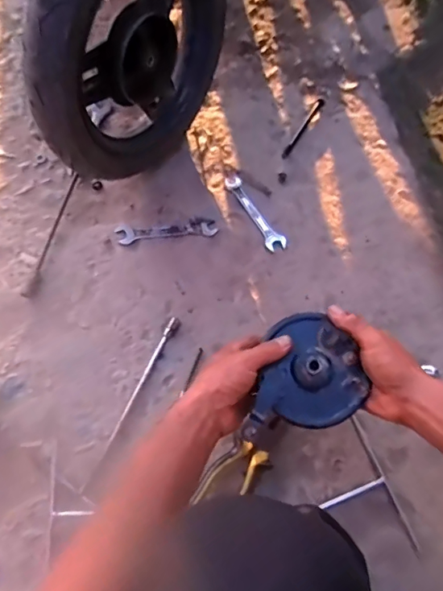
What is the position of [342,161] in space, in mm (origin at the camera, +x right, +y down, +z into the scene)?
(211, -233, 807)

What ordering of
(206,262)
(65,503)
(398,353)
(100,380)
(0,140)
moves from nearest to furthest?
(398,353)
(65,503)
(100,380)
(206,262)
(0,140)

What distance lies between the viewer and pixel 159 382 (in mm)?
664

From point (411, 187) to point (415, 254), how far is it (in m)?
0.144

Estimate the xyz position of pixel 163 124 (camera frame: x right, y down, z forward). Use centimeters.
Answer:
(-9.5, -28.3, 76.8)

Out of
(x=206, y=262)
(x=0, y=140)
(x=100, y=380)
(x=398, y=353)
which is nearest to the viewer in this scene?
(x=398, y=353)

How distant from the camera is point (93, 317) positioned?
2.281 feet

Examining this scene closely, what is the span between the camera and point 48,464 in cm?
62.4

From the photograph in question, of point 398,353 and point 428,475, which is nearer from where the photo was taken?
point 398,353

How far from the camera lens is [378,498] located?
61.3cm

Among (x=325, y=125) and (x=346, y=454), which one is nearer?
(x=346, y=454)

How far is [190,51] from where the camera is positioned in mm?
735

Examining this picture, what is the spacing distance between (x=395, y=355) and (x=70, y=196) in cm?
56.8

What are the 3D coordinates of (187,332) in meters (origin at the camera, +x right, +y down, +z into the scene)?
(-0.051, 0.056, 0.689)

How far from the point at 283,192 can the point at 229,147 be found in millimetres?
127

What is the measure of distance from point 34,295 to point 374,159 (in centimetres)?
61.1

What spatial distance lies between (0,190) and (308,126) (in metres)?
0.549

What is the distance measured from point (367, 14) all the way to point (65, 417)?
92.6 cm

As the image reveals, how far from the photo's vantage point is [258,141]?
32.26 inches

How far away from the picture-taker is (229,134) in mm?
821

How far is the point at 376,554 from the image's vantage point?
59.3cm

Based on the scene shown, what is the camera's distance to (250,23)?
3.088 feet
